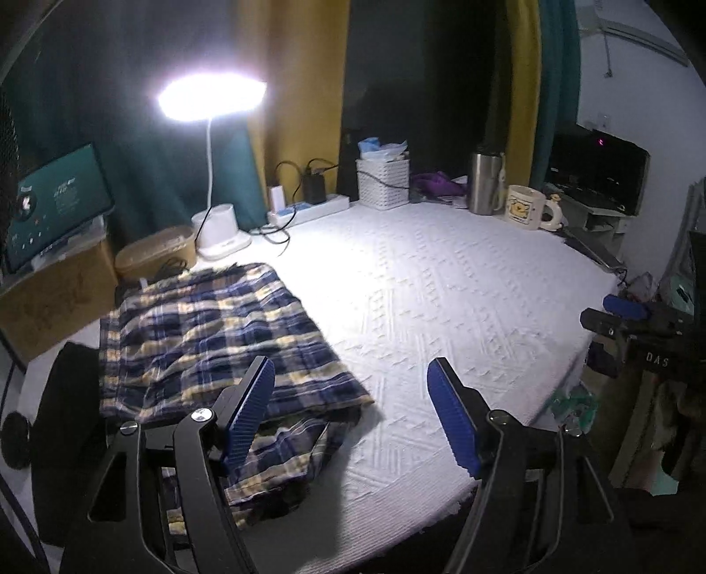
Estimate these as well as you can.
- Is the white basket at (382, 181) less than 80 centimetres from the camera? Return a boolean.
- true
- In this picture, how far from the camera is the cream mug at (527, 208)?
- 49.0 centimetres
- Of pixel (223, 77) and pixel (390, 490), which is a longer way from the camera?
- pixel (223, 77)
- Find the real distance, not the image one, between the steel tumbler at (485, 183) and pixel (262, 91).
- 49.2 centimetres
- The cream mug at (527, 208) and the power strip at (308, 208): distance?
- 48.9 centimetres
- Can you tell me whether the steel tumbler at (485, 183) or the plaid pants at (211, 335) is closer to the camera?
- the plaid pants
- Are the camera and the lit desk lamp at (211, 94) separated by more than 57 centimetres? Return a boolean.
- false
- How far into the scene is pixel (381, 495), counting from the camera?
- 15.9 centimetres
